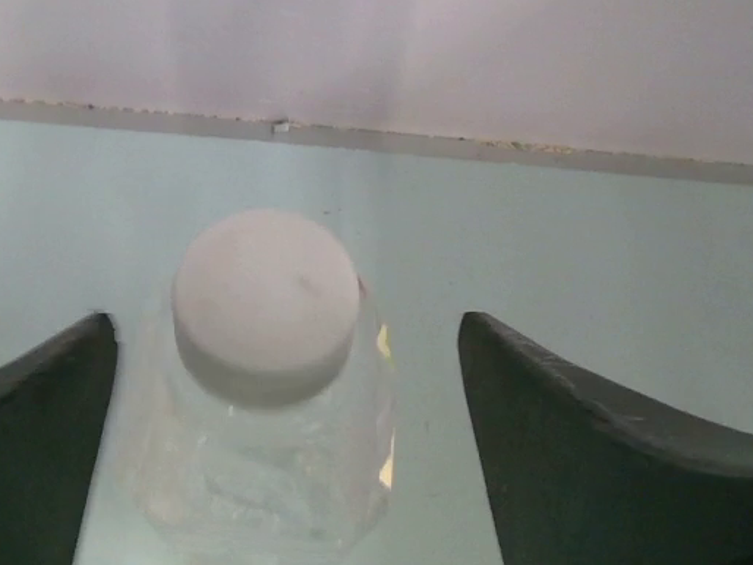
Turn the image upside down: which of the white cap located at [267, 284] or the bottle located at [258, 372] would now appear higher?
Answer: The bottle.
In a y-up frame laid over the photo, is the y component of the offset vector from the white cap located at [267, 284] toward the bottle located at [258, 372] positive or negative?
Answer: Negative.
